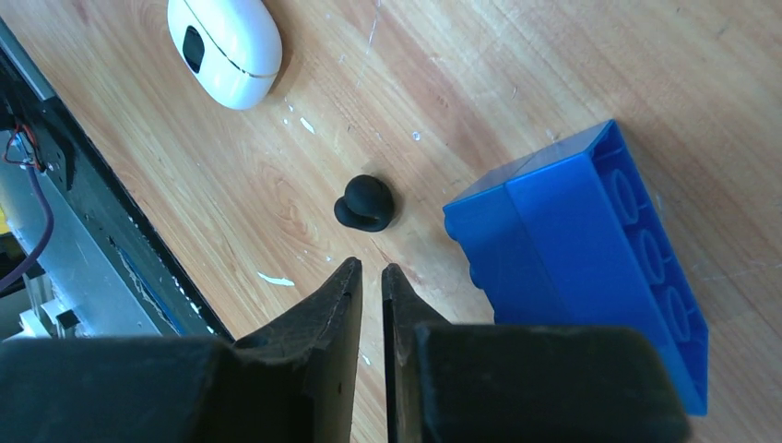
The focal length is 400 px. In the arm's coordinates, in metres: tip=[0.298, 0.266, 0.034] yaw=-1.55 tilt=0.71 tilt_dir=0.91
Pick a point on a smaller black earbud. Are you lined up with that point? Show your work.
Smaller black earbud: at (366, 204)
Where the gripper would land if it went straight down: (399, 245)
Error right in the image ≈ -0.006 m
Error up in the image ≈ 0.021 m
Image right, in the arm's axes = (cos(yaw), sin(yaw)) = (cos(-1.55), sin(-1.55)) = (0.021, -1.000)
Image up, in the arm's axes = (-sin(yaw), cos(yaw)) = (1.000, 0.021)
Move = error right * image right + error up * image up = -0.006 * (0.021, -1.000) + 0.021 * (1.000, 0.021) = (0.021, 0.006) m
New position = tip + move = (0.298, 0.266) + (0.021, 0.006) = (0.319, 0.272) m
Distance to move = sqrt(0.021^2 + 0.006^2) = 0.022 m
Lined up (within 0.02 m)? 0.022 >= 0.02, so no
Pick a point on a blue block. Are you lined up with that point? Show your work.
Blue block: at (572, 249)
Where the gripper would land if it went straight down: (399, 245)
Error right in the image ≈ 0.068 m
Error up in the image ≈ 0.036 m
Image right, in the arm's axes = (cos(yaw), sin(yaw)) = (cos(-1.55), sin(-1.55)) = (0.021, -1.000)
Image up, in the arm's axes = (-sin(yaw), cos(yaw)) = (1.000, 0.021)
Move = error right * image right + error up * image up = 0.068 * (0.021, -1.000) + 0.036 * (1.000, 0.021) = (0.037, -0.067) m
New position = tip + move = (0.298, 0.266) + (0.037, -0.067) = (0.335, 0.199) m
Distance to move = sqrt(0.037^2 + (-0.067)^2) = 0.077 m
Lined up (within 0.02 m)? 0.077 >= 0.02, so no
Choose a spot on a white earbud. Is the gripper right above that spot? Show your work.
White earbud: at (224, 51)
Where the gripper would land if it went straight down: (399, 245)
Error right in the image ≈ -0.060 m
Error up in the image ≈ 0.074 m
Image right, in the arm's axes = (cos(yaw), sin(yaw)) = (cos(-1.55), sin(-1.55)) = (0.021, -1.000)
Image up, in the arm's axes = (-sin(yaw), cos(yaw)) = (1.000, 0.021)
Move = error right * image right + error up * image up = -0.060 * (0.021, -1.000) + 0.074 * (1.000, 0.021) = (0.073, 0.062) m
New position = tip + move = (0.298, 0.266) + (0.073, 0.062) = (0.371, 0.328) m
Distance to move = sqrt(0.073^2 + 0.062^2) = 0.096 m
Lined up (within 0.02 m)? 0.096 >= 0.02, so no
